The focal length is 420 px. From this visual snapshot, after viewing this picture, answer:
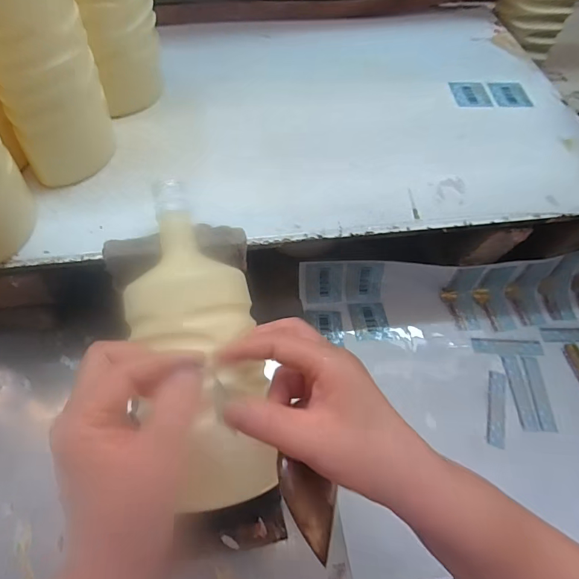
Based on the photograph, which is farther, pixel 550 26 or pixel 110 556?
pixel 550 26

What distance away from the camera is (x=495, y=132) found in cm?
50.2

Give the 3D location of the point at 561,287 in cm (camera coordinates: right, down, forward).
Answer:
(32.9, -0.2, 56.1)

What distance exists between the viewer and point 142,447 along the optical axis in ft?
0.69

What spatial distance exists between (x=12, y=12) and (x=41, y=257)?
18.4 cm

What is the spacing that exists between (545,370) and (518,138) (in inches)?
10.23

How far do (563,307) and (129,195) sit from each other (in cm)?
52.6

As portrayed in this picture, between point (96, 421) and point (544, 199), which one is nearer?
point (96, 421)

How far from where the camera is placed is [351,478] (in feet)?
0.76

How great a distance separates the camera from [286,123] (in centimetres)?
48.0

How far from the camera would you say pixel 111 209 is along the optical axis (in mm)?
386

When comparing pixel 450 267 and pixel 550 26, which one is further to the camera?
pixel 550 26

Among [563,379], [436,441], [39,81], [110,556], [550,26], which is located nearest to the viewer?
[110,556]

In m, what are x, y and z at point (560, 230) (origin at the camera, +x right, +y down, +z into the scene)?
(0.281, -0.062, 0.484)

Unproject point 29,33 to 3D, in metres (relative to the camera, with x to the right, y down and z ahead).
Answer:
(-0.193, -0.189, 0.291)

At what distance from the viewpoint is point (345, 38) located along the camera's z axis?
56.5 cm

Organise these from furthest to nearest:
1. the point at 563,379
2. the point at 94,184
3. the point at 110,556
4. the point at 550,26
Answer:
the point at 550,26, the point at 563,379, the point at 94,184, the point at 110,556

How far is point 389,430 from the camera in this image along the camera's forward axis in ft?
0.78

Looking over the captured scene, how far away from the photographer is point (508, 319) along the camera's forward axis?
1.763ft

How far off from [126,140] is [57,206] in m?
0.10

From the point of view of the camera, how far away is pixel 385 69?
0.55 m

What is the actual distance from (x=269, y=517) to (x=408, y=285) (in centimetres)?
30.3

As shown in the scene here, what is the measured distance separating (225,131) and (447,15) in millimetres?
402
